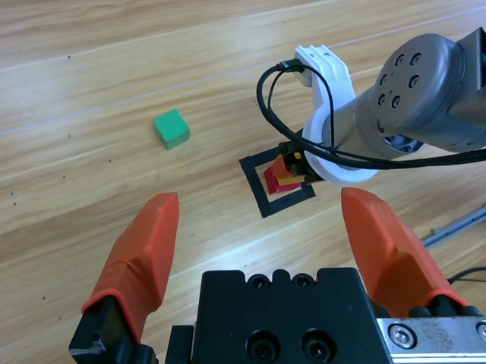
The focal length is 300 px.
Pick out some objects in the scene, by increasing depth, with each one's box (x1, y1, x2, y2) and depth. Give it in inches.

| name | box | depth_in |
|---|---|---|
| green cube | [153, 109, 190, 150] | 17.4 |
| red block | [264, 168, 301, 195] | 18.5 |
| black square frame | [239, 147, 316, 218] | 19.5 |

